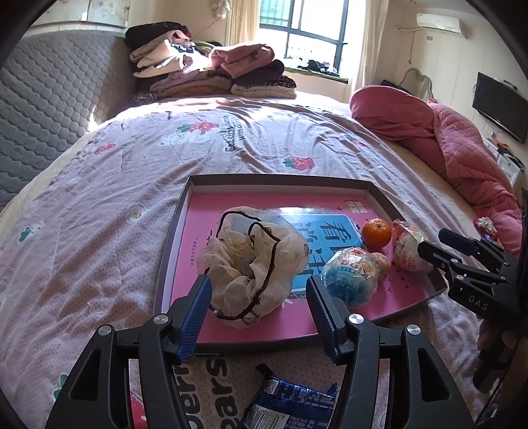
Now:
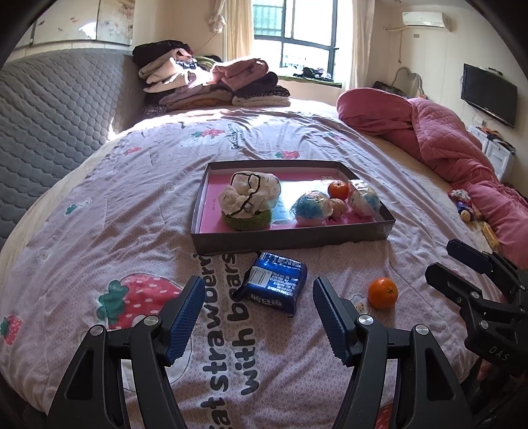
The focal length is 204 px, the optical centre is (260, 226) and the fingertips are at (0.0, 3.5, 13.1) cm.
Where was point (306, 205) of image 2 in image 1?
[348, 285]
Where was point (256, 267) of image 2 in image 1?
[264, 408]
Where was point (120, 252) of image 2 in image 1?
[70, 321]
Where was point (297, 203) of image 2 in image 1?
[331, 275]
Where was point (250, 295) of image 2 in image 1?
out of view
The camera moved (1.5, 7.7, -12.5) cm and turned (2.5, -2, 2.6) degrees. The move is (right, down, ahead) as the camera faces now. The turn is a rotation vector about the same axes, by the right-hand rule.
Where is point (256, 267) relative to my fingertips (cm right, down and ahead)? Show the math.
Match in image 1: (264, 408)
Lens distortion: too large to triangulate
Estimated depth ≈ 21.1 cm
Right of the camera = (x − centre x) × depth / focal length = (256 − 260) × 21.1 / 204 = -0.4 cm
Down from the camera = (y − centre y) × depth / focal length = (267 − 226) × 21.1 / 204 = 4.2 cm
Offset = (right, down, depth) − fingertips = (-0.4, 4.2, 21.1) − (0.0, 3.5, 13.1) = (-0.4, 0.7, 8.0) cm
Between the fingers? no
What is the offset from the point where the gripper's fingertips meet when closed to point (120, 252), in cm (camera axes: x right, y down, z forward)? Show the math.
Match in image 1: (70, 321)
Lens distortion: too large to triangulate
Estimated depth ≈ 24.8 cm
Right of the camera ≈ -20.6 cm
Down from the camera ≈ 3.9 cm
Offset = (right, down, depth) − fingertips = (-20.6, 3.9, 24.8) − (0.0, 3.5, 13.1) = (-20.6, 0.4, 11.7) cm
Between the fingers? no
